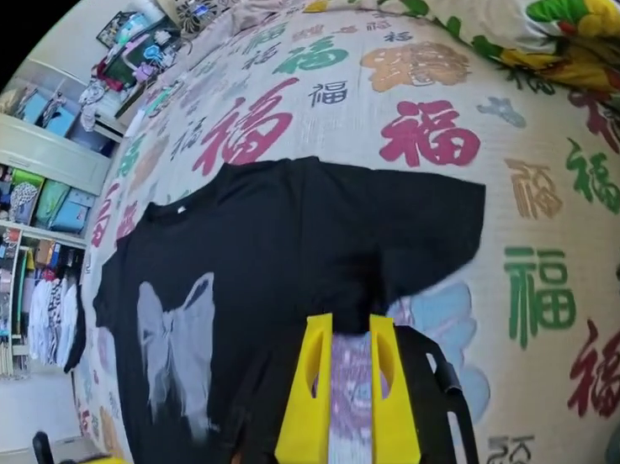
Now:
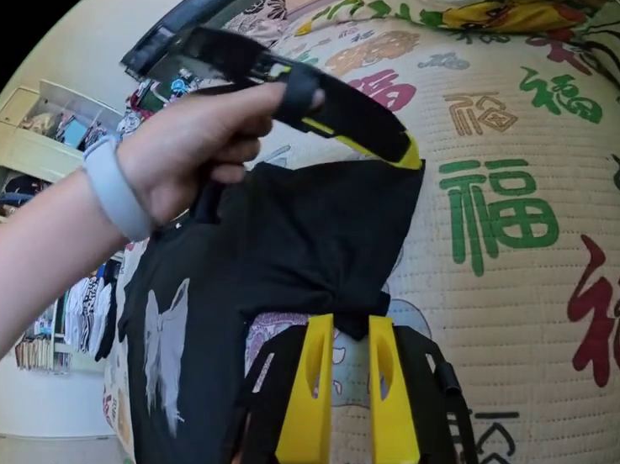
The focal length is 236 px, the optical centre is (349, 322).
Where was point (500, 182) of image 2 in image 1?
[544, 270]
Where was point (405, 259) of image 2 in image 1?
[475, 332]
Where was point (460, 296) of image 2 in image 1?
[510, 363]
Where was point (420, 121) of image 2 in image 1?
[486, 186]
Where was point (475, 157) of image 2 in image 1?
[530, 242]
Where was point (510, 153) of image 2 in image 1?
[553, 242]
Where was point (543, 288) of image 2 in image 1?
[559, 358]
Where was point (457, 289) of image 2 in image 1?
[508, 358]
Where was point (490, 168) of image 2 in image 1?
[540, 256]
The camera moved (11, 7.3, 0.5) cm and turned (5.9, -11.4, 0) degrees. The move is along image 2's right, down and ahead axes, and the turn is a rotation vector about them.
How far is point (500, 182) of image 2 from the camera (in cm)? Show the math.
In image 1: (544, 270)
Lens distortion: too large to triangulate
Estimated depth ~ 14.0 cm
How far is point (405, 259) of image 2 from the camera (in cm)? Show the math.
In image 1: (475, 332)
Lens distortion: too large to triangulate
Estimated depth ~ 16.3 cm
